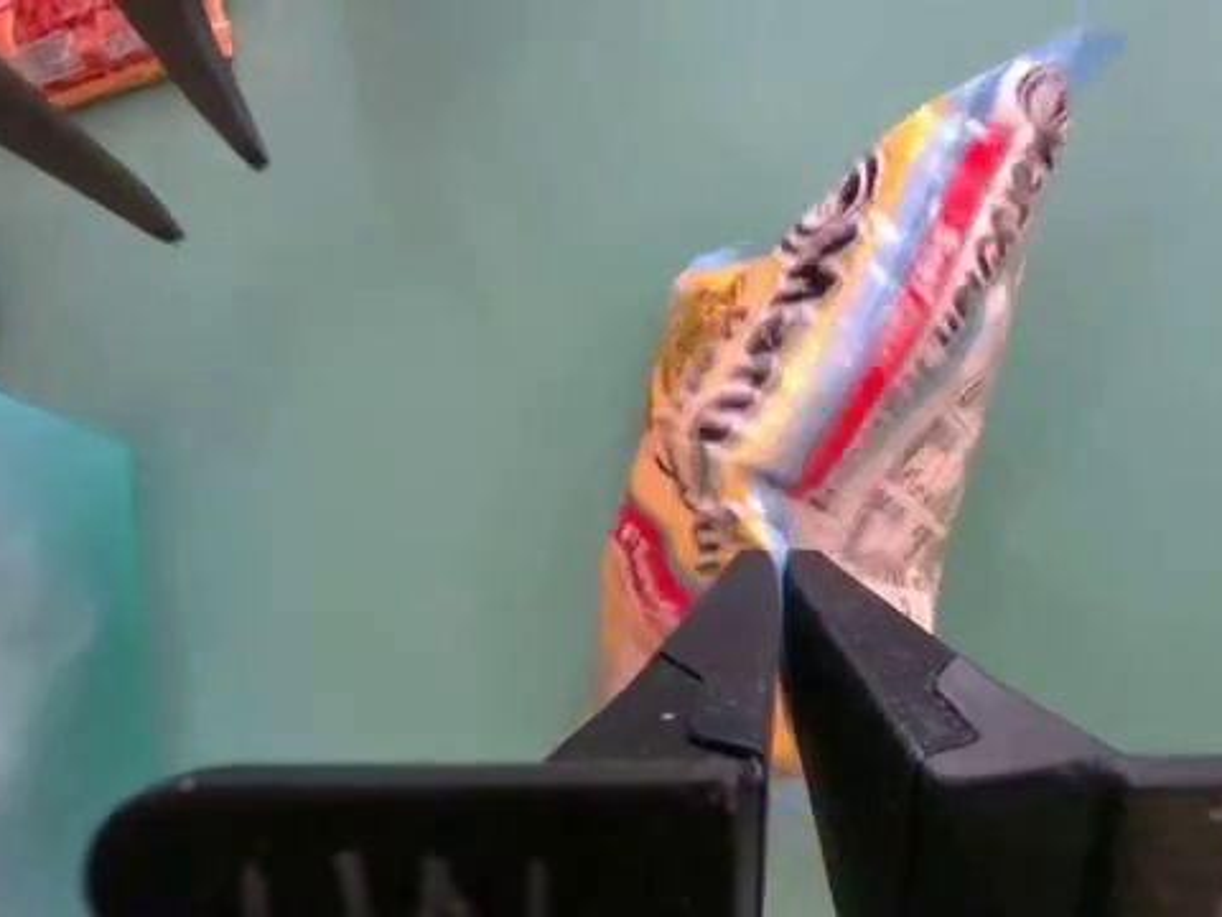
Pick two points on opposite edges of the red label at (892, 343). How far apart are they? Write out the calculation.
Real size: about 6.4 cm
Endpoints: (819, 486), (1005, 126)
Size in the image = sqrt((1005 - 819)^2 + (486 - 126)^2) = 405 px
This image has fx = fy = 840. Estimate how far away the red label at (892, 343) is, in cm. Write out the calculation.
Distance = focal length * real size / size in the image = 840 * 6.4 / 405 = 13.3 cm
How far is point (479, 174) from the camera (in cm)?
27.5
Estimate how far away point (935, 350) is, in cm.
13.0
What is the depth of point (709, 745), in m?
0.061
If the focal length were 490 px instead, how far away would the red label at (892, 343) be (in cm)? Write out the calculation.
Distance = focal length * real size / size in the image = 490 * 6.4 / 405 = 7.7 cm
